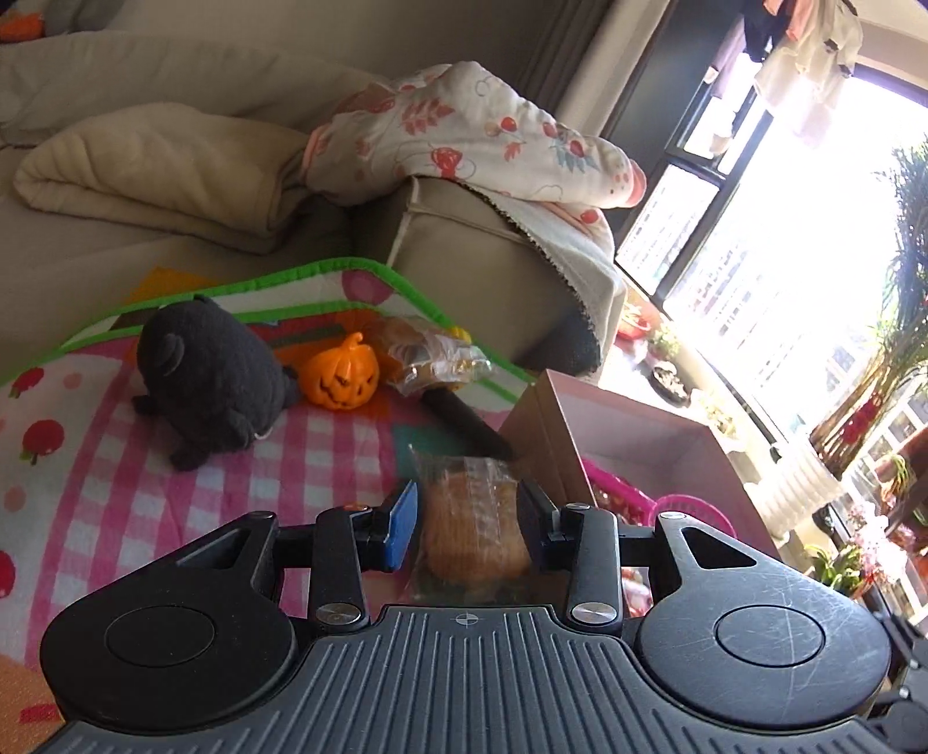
between the dark grey plush toy at (210, 375) and the cardboard box at (562, 420) which is further from camera
Answer: cardboard box
Determine whether the orange plastic toy at (340, 378) is wider than 0.08 m. (Y/N)
Answer: N
Estimate the real-world distance between the cardboard box at (562, 420) and the orange plastic toy at (340, 378). (in m) Leave out the unit.
Answer: 0.143
Distance of the orange plastic toy at (340, 378) from the lens? (in m) Leave out the unit.
Answer: 0.269
